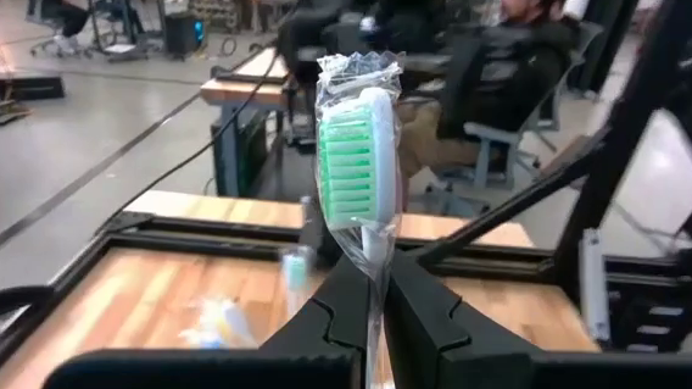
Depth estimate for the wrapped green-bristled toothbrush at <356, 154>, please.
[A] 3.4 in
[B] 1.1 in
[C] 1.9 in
[A]

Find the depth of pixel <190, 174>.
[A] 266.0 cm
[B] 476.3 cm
[A]

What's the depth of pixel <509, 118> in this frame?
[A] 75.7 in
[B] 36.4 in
[A]

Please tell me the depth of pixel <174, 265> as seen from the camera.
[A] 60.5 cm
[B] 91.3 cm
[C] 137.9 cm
[A]

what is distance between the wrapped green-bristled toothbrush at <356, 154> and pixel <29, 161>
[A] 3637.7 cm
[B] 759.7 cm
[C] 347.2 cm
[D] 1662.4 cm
[C]

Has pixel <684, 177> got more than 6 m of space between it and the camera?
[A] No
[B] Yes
[A]

